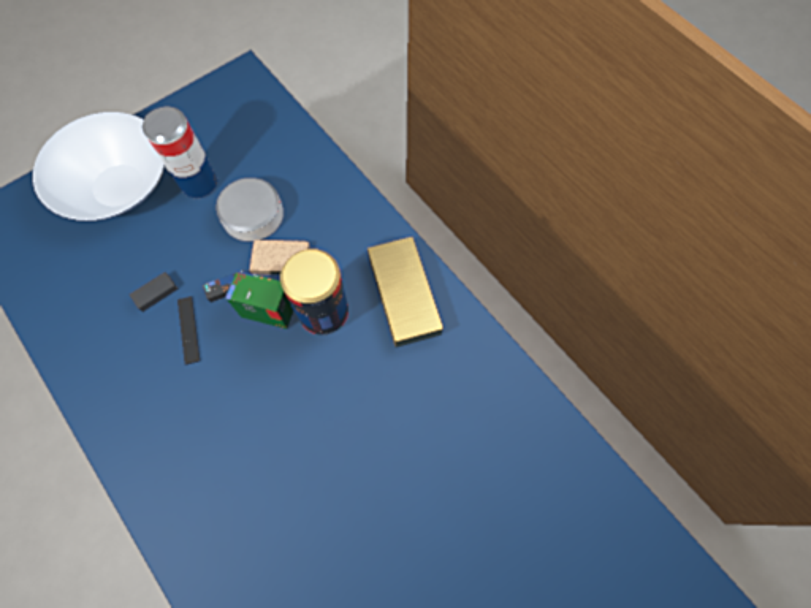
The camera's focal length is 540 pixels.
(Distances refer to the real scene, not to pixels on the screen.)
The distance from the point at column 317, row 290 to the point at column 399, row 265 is 15.1cm.
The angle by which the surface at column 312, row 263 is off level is 0 deg.
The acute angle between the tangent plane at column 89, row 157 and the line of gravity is 50 deg.
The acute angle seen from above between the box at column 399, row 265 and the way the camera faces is 17 deg.
